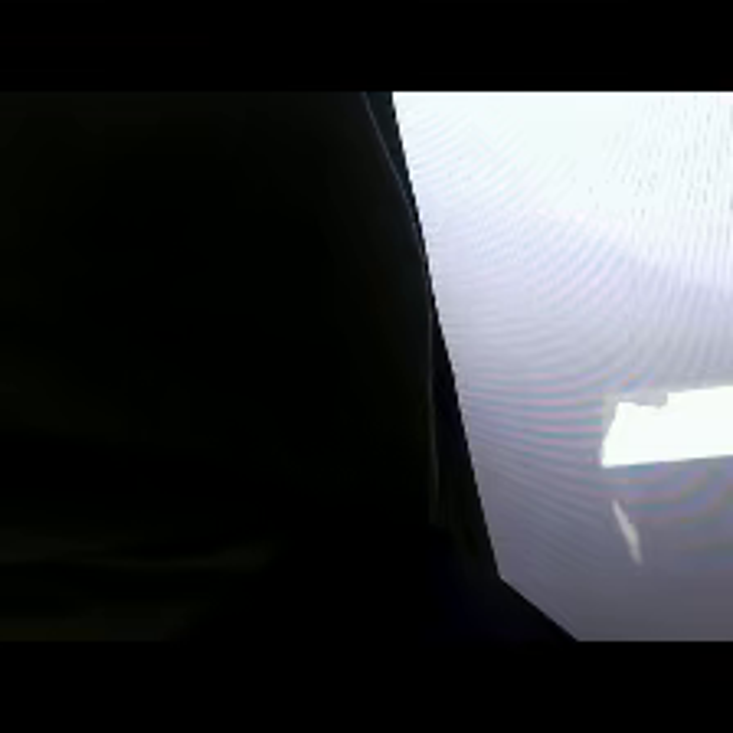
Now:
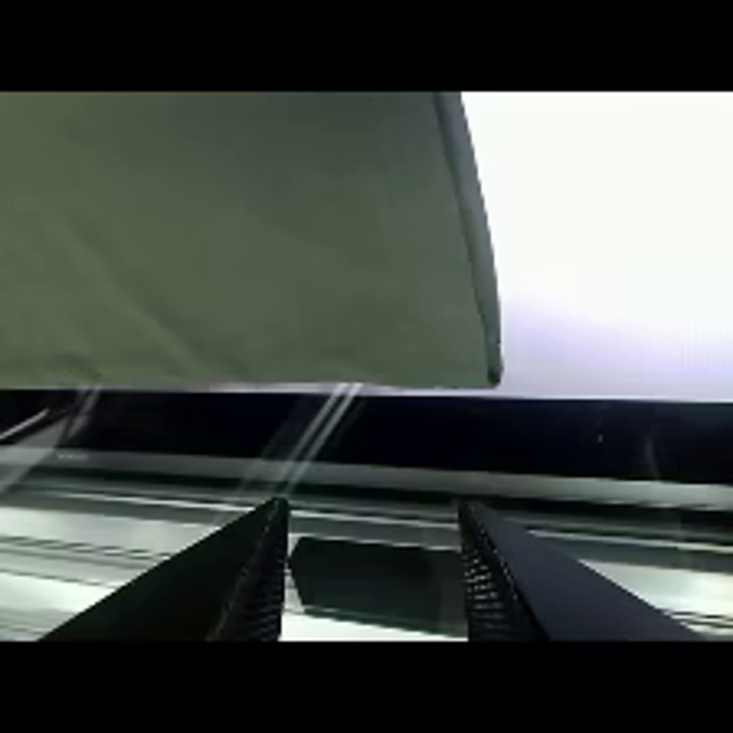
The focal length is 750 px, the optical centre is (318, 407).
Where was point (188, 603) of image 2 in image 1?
on the gripper
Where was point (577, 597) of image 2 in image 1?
on the gripper
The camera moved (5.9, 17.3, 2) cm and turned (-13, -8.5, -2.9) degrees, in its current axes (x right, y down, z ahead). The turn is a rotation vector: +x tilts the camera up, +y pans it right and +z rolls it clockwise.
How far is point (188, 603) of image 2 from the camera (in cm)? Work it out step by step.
In image 1: it moves with the camera, so can't triangulate
Depth by eye ≈ 11.2 cm
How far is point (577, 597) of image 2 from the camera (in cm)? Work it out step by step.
In image 1: it moves with the camera, so can't triangulate
Depth by eye ≈ 11.4 cm
